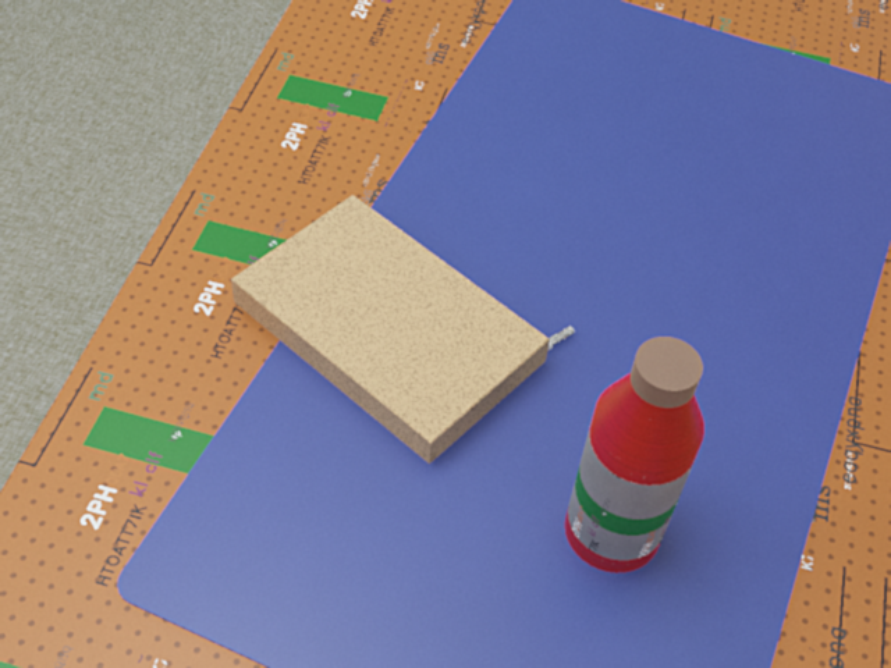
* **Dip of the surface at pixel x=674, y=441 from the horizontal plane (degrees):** 66 deg
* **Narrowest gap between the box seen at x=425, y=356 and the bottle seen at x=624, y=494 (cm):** 7.2 cm
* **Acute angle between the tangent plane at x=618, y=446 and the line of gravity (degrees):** 23 deg
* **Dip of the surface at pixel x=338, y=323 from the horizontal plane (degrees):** 0 deg
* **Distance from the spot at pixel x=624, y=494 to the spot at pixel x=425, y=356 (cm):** 16.2 cm
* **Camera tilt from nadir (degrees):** 38 deg
